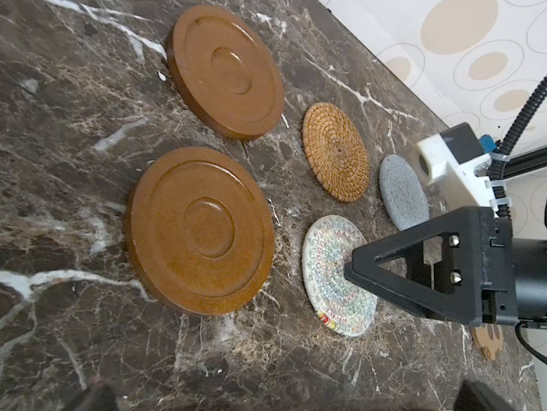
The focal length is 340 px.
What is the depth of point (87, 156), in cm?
20.3
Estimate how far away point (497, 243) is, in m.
0.222
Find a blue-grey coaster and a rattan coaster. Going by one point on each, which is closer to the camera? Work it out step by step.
Blue-grey coaster: pixel (402, 192), depth ≈ 44.7 cm
Rattan coaster: pixel (330, 135), depth ≈ 37.0 cm
Comparison: 37.0 < 44.7
Answer: rattan coaster
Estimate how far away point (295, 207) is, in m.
0.313
